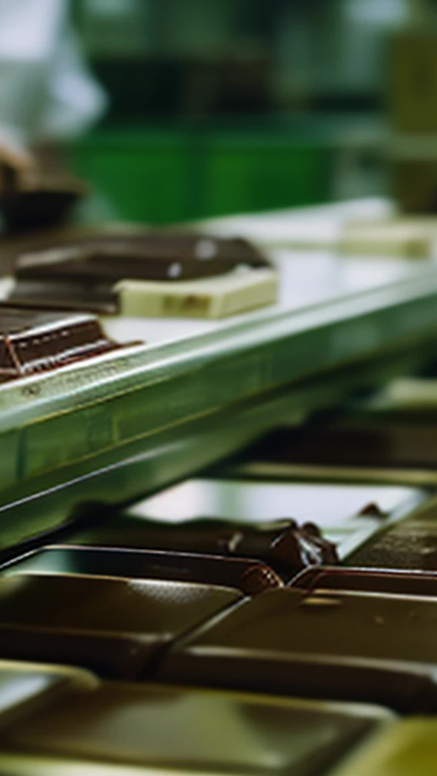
- Let me know the depth of the chocolate bar segment at (151, 566). Use mm.
- Maybe 471mm.
